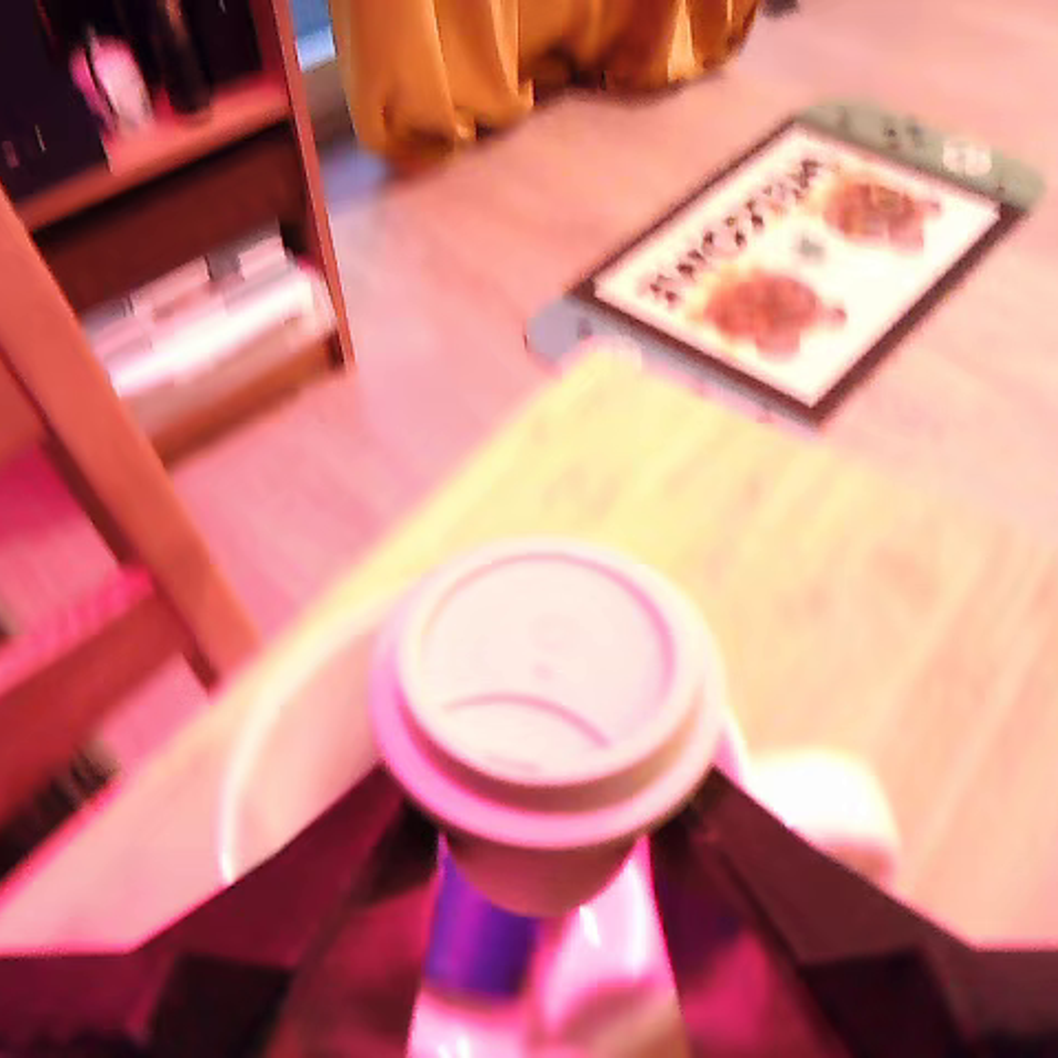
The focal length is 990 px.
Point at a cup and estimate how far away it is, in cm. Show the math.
Position in the image: (547, 695)
Edge pixels: (420, 584), (661, 824)
Size in pixels = √((661 − 420)² + (824 − 584)²) = 340 px
Real size ≈ 3.4 cm
Distance = focal length × real size ÷ size in pixels = 990 × 3.4 ÷ 340 = 9.9 cm
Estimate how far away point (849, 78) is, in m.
1.83
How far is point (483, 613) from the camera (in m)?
0.10
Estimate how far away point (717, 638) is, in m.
0.26
